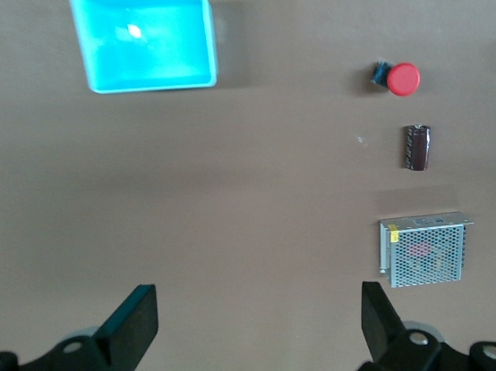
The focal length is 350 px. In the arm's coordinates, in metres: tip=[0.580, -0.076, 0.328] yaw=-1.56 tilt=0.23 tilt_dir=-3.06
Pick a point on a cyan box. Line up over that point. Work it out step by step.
Cyan box: at (141, 36)
Going straight down, the gripper lands at: (270, 129)
Offset right in the image ≈ -0.165 m
Offset up in the image ≈ 0.130 m
Image right, in the arm's axes = (cos(yaw), sin(yaw)) = (cos(-1.56), sin(-1.56)) = (0.011, -1.000)
Image up, in the arm's axes = (-sin(yaw), cos(yaw)) = (1.000, 0.011)
Move = offset right · image right + offset up · image up = -0.165 · (0.011, -1.000) + 0.130 · (1.000, 0.011) = (0.128, 0.166) m
Goal = tip + move = (0.580, -0.076) + (0.128, 0.166) = (0.708, 0.090) m
Length of the move = √(0.128² + 0.166²) = 0.210 m
Lined up before the move (within 0.02 m)? 0.210 ≥ 0.02, so no
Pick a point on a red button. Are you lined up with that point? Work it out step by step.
Red button: at (405, 78)
Going straight down, the gripper lands at: (270, 129)
Offset right in the image ≈ 0.160 m
Offset up in the image ≈ 0.073 m
Image right, in the arm's axes = (cos(yaw), sin(yaw)) = (cos(-1.56), sin(-1.56)) = (0.011, -1.000)
Image up, in the arm's axes = (-sin(yaw), cos(yaw)) = (1.000, 0.011)
Move = offset right · image right + offset up · image up = 0.160 · (0.011, -1.000) + 0.073 · (1.000, 0.011) = (0.075, -0.159) m
Goal = tip + move = (0.580, -0.076) + (0.075, -0.159) = (0.655, -0.235) m
Length of the move = √(0.075² + (-0.159)²) = 0.176 m
Lined up (within 0.02 m)? 0.176 ≥ 0.02, so no
